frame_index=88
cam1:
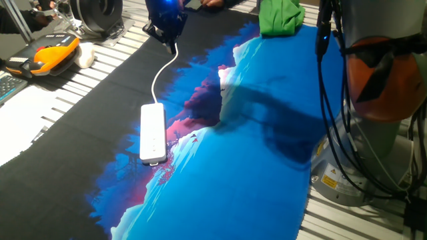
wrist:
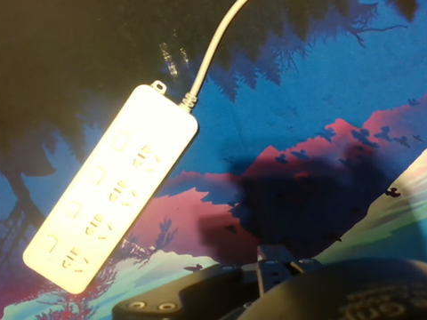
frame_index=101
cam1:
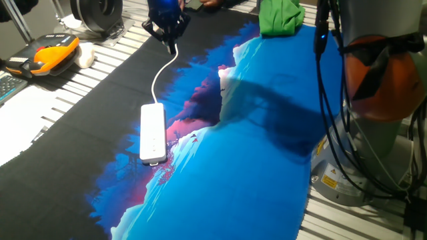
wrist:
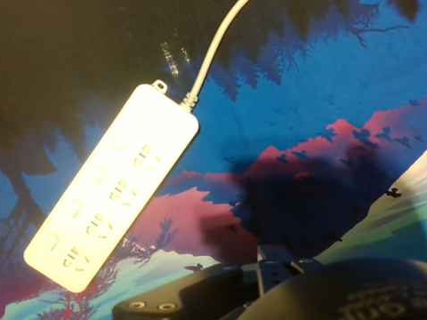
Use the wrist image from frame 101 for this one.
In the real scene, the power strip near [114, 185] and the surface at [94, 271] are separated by 10 cm, point to point.
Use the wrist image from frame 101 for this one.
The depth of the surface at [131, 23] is 40 cm.
